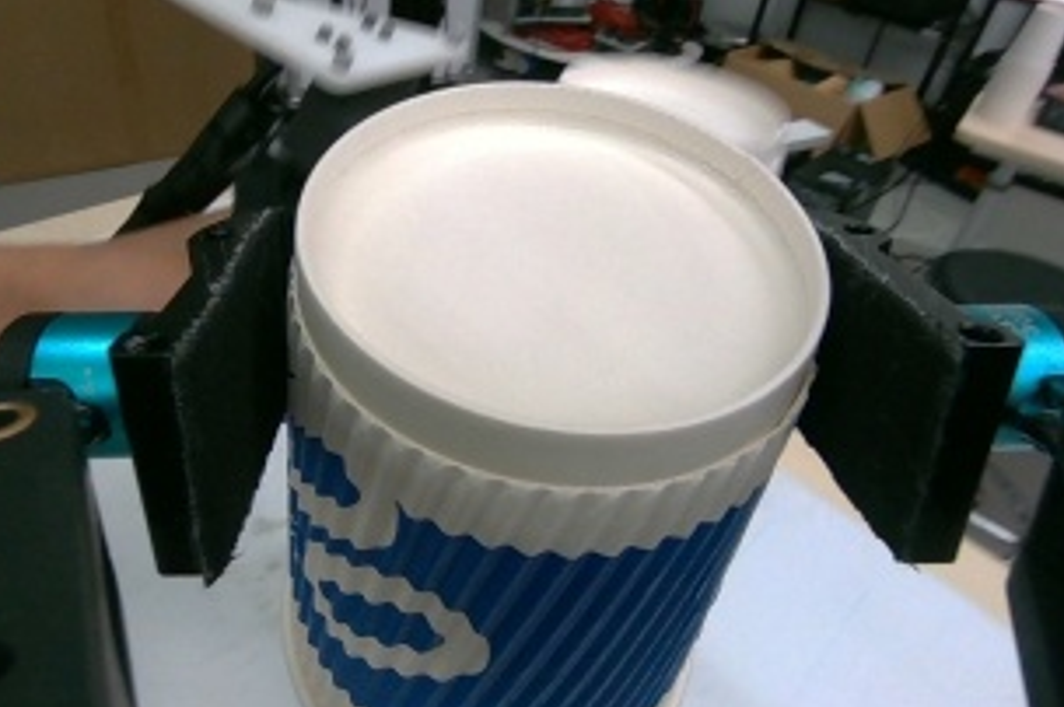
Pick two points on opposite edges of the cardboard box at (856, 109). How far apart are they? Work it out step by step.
Physical size ~ 73.3 cm
Opposite edges: (725, 60), (928, 136)
Apparent size = sqrt((928 - 725)**2 + (136 - 60)**2) = 217 px
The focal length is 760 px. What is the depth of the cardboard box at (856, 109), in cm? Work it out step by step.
Depth = focal length * physical size / apparent size = 760 * 73.3 / 217 = 256.7 cm
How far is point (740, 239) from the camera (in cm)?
9.4
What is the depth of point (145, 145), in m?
2.156
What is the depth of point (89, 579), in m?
0.052
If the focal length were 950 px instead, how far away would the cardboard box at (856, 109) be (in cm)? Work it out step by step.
Depth = focal length * physical size / apparent size = 950 * 73.3 / 217 = 320.9 cm
